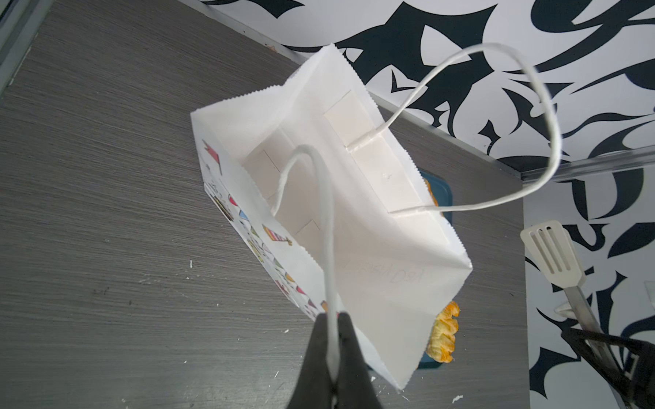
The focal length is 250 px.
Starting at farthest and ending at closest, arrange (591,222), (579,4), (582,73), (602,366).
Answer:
(591,222) > (582,73) > (579,4) > (602,366)

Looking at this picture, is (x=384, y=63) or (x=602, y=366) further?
(x=384, y=63)

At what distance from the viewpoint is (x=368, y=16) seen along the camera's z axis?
406 millimetres

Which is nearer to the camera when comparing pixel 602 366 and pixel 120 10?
pixel 602 366

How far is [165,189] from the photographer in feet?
1.165

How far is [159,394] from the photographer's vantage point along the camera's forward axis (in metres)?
0.334

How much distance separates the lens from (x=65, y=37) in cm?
32.3

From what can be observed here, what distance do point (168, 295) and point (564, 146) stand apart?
952 millimetres

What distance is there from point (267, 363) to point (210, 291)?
5.48 inches

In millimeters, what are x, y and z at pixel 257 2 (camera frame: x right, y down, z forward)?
(-124, -334, 415)

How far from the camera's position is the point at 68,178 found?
0.312m

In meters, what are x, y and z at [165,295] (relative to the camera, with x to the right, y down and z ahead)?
(-0.222, 0.115, 0.345)

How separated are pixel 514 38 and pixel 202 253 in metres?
0.605

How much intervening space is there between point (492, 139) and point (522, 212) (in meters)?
0.252

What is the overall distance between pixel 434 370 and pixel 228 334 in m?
0.431

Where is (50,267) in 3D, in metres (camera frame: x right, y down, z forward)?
(-0.329, 0.069, 0.299)

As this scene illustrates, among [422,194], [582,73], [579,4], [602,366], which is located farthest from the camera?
[582,73]

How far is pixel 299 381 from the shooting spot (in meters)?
0.067

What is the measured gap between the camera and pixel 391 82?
0.539m

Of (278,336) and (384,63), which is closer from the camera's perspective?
(278,336)

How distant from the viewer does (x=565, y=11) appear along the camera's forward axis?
0.348 metres

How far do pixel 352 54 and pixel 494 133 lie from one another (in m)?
0.451

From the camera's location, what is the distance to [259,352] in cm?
38.9
